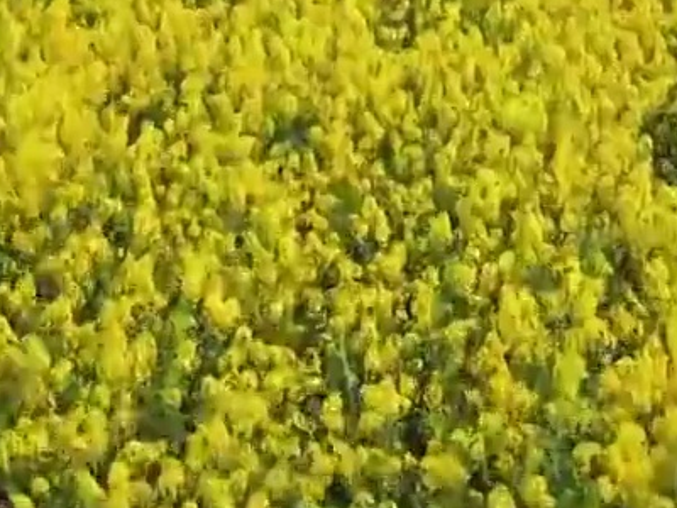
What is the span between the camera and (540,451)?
492 cm

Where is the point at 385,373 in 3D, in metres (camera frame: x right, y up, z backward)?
(0.13, -0.33, -5.27)

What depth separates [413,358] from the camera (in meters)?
5.37

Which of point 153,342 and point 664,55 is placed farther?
point 664,55

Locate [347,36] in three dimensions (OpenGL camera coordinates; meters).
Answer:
(0.04, 0.82, -7.17)

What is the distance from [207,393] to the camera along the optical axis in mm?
5033

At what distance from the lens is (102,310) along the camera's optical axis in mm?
5398

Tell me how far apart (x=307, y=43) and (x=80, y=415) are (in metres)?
2.61

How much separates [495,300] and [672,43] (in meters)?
2.19

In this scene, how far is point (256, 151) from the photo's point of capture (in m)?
6.53

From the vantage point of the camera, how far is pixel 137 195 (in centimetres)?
612

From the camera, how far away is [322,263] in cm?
580

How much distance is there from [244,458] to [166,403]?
0.29 m

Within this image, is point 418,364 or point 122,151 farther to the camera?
point 122,151

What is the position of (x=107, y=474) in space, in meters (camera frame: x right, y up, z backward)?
(-0.59, -0.56, -4.87)

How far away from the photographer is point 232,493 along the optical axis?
15.7 feet

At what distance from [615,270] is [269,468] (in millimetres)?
1474

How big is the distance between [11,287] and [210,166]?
88 cm

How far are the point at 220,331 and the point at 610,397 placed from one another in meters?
1.12

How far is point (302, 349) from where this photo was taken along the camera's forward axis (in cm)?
548
